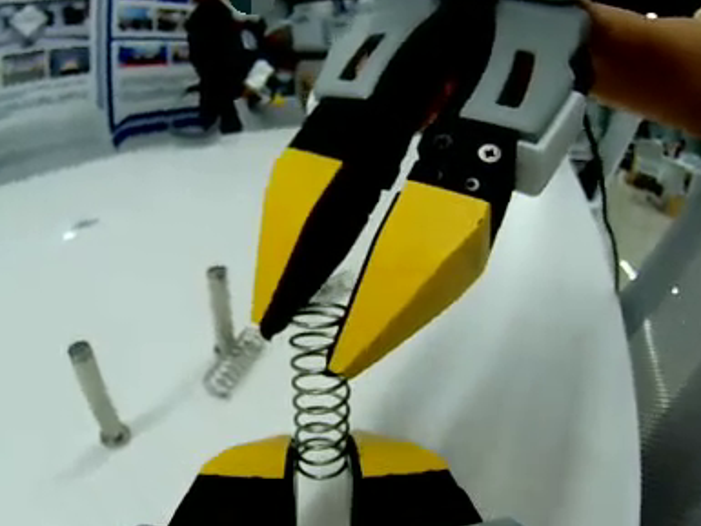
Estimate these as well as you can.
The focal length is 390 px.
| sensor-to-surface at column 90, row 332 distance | 23 cm |
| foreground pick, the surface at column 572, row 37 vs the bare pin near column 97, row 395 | the surface at column 572, row 37 |
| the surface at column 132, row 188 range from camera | 59 cm |
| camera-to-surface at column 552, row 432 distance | 18 cm |
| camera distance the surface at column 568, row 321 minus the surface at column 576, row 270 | -9 cm |
